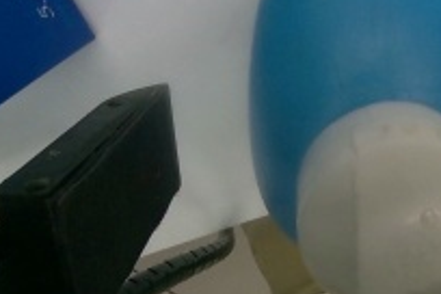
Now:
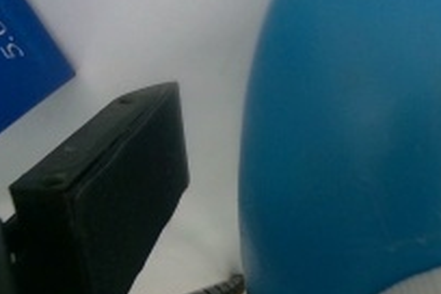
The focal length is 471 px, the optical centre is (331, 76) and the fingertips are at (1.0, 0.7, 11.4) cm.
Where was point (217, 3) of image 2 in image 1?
out of view
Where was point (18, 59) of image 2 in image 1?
[50, 19]
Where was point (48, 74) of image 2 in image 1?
[70, 37]
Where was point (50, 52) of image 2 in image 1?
[74, 16]
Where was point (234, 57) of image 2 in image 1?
[236, 29]
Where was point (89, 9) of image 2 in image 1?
out of view
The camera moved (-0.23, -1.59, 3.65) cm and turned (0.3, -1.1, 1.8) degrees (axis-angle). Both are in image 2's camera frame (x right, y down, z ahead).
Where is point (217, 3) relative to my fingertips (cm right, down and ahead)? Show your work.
Same point in image 1: out of view, so can't triangulate
Estimated depth ≈ 23.5 cm
Right of the camera = (x - centre x) * depth / focal length = (217 - 331) * 23.5 / 471 = -5.7 cm
Down from the camera = (y - centre y) * depth / focal length = (3 - 76) * 23.5 / 471 = -3.6 cm
From the fingertips = (right, down, depth) - fingertips = (-5.7, -3.6, 23.5) - (1.0, 0.7, 11.4) = (-6.7, -4.3, 12.1) cm
Between the fingers? no
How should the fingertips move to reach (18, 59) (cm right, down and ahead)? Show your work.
Same point in image 1: (50, 19)
Lens distortion: small
With the camera's turn undone = (50, 19) rotated by (-0.3, 1.1, -1.8) degrees = (61, 31)
Disparity in x = 61 - 18 = 43 px
Pixels from centre = 61 - 331 = -270 px
Depth = (focal length * move right - pixels from centre * move ahead) / disparity = (471 * (-0.23) - (-270) * 3.65) / 43 = (-108.33 - (-985.5)) / 43 = 877.17 / 43 = 20.4 cm
Right of the camera ≈ -13.7 cm
Down from the camera ≈ -0.8 cm
From the fingertips = (right, down, depth) - fingertips = (-13.7, -0.8, 20.4) - (1.0, 0.7, 11.4) = (-14.7, -1.5, 9.0) cm
Between the fingers? no
